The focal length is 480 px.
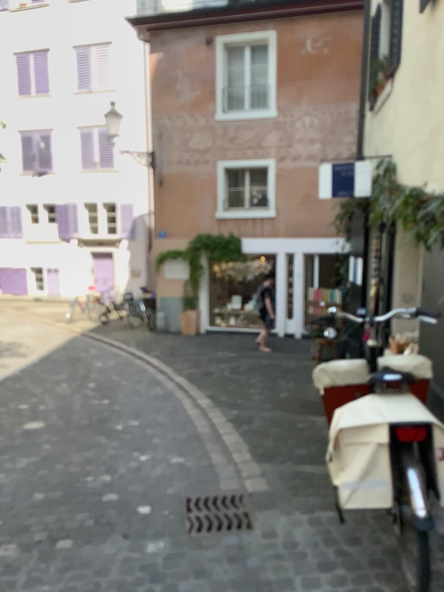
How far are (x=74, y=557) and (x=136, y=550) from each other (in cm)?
30

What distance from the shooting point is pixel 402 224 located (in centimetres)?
348

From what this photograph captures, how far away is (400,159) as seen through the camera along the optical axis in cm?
472

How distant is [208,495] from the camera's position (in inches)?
120

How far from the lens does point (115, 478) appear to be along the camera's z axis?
333 centimetres

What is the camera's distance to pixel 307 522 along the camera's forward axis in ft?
8.60

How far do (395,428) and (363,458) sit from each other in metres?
0.17

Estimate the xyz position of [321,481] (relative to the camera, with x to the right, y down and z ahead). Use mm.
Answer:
(635, 1204, 3109)

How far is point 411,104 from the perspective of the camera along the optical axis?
14.5 ft

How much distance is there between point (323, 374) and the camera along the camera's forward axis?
296cm

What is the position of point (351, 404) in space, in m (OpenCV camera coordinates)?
(0.55, 0.47, 2.07)

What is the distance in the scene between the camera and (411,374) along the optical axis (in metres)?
2.06

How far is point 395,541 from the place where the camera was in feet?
7.70

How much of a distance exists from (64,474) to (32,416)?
5.58 feet

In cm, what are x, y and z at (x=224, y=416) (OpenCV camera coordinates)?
(1, 121, 478)

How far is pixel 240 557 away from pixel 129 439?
2031mm

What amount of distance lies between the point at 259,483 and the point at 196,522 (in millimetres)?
603
